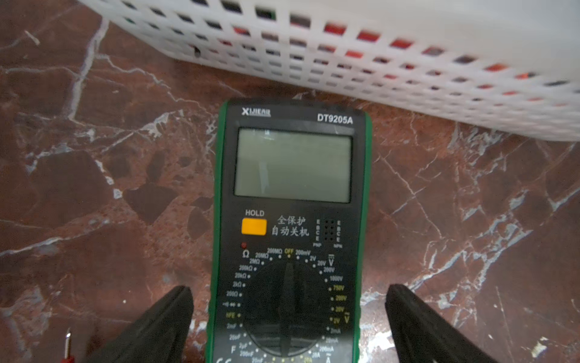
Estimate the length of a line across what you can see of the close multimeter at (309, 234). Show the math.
True size ≈ 7.9 cm
Edges: (214, 229), (363, 237)
Size in pixels = √((363 - 214)² + (237 - 229)²) = 149 px
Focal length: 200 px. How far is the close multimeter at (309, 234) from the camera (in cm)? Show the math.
Depth = focal length · true size / size in pixels = 200 · 7.9 / 149 = 10.6 cm
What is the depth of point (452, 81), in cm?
8.1
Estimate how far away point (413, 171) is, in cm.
14.0
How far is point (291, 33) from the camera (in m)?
0.07
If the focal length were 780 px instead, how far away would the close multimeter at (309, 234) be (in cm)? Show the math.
Depth = focal length · true size / size in pixels = 780 · 7.9 / 149 = 41.4 cm
